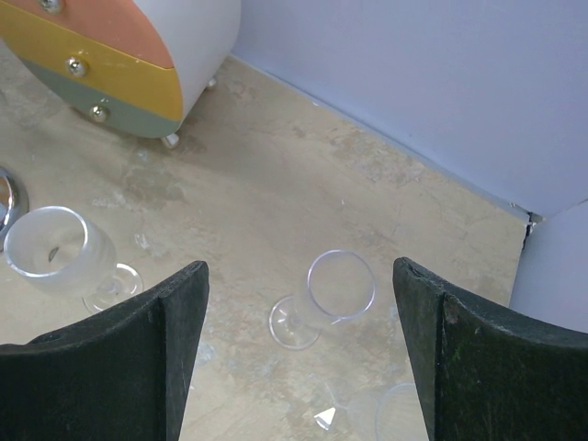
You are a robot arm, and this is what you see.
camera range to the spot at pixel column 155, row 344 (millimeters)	97
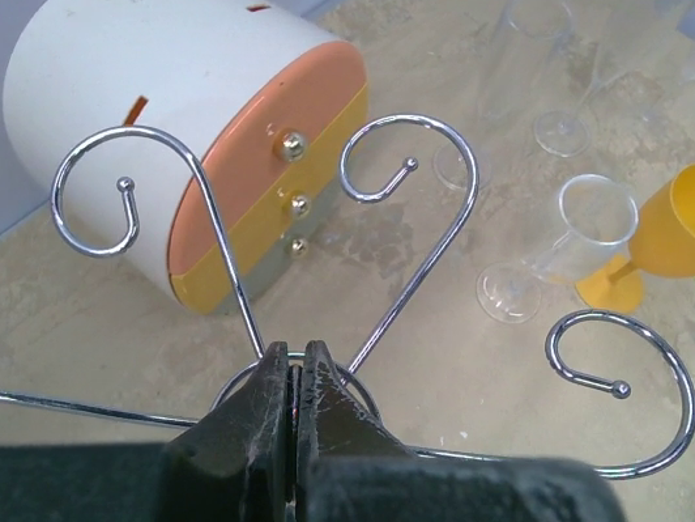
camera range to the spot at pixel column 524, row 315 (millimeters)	527
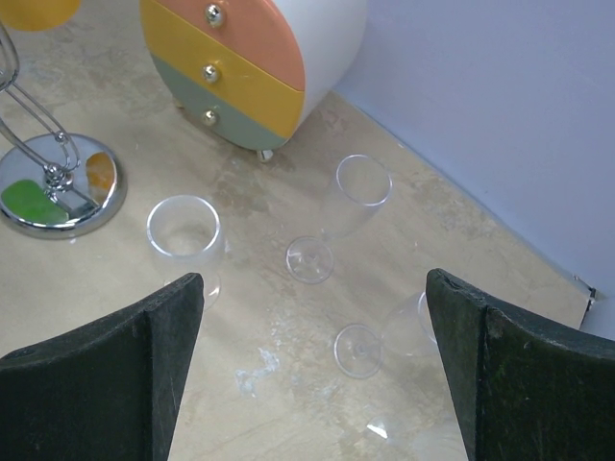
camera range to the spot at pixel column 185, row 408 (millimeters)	415
